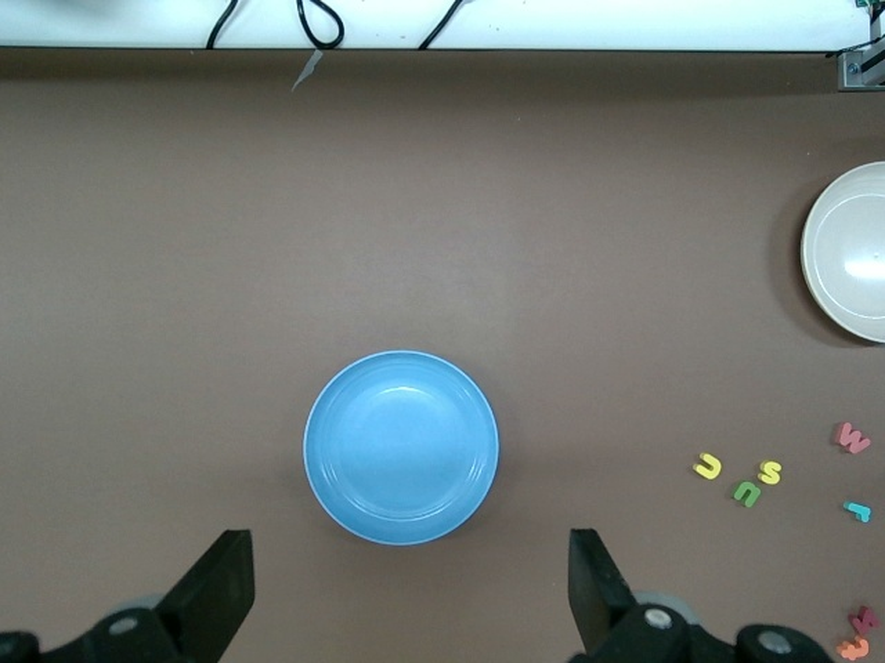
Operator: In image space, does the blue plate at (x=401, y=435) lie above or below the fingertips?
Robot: above
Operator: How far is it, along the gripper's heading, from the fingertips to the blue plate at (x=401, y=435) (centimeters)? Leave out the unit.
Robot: 39.0
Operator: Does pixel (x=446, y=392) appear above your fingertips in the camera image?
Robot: yes
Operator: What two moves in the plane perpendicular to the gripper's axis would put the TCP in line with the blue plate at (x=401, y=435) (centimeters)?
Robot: left: 3.7; down: 7.5
